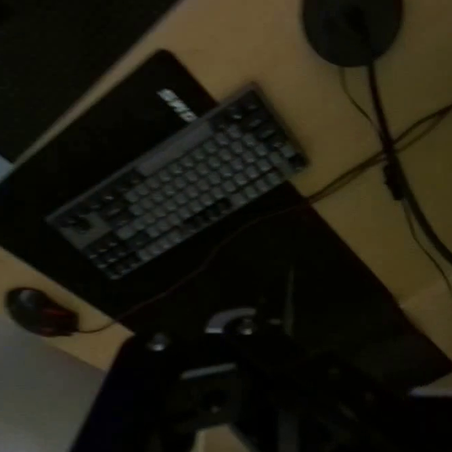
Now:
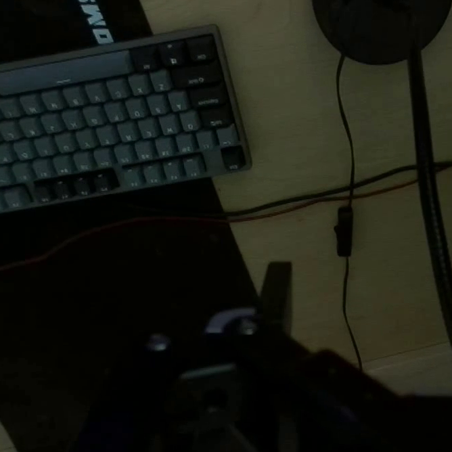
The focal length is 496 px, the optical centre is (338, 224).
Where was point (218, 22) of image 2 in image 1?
[254, 79]
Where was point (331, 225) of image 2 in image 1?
[382, 181]
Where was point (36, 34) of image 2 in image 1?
[151, 132]
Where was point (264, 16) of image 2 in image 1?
[282, 62]
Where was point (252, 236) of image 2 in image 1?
[330, 207]
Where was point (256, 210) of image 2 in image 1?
[325, 189]
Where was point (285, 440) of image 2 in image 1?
on the gripper
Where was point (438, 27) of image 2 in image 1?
[401, 20]
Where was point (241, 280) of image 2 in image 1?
[333, 240]
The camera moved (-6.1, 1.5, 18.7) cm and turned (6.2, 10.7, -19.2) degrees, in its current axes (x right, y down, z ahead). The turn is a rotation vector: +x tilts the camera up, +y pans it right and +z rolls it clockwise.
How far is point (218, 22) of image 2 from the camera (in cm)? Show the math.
In image 1: (254, 79)
Lens distortion: small
With the camera's turn undone = (254, 79) rotated by (-6.2, -10.7, 19.2) degrees = (205, 95)
Parallax in y = 95 - 22 = 73 px
Pixels from centre = 95 - 224 = -129 px
Depth = (focal length * move down - pixels from centre * move ahead) / parallax = (496 * 1.5 - (-129) * 18.7) / 73 = (744 - (-2412.3)) / 73 = 3156.3 / 73 = 43.2 cm
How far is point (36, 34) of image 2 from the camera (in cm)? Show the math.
In image 1: (151, 132)
Lens distortion: small
With the camera's turn undone = (151, 132) rotated by (-6.2, -10.7, 19.2) degrees = (79, 105)
Parallax in y = 105 - 34 = 71 px
Pixels from centre = 105 - 224 = -119 px
Depth = (focal length * move down - pixels from centre * move ahead) / parallax = (496 * 1.5 - (-119) * 18.7) / 71 = (744 - (-2225.3)) / 71 = 2969.3 / 71 = 41.8 cm
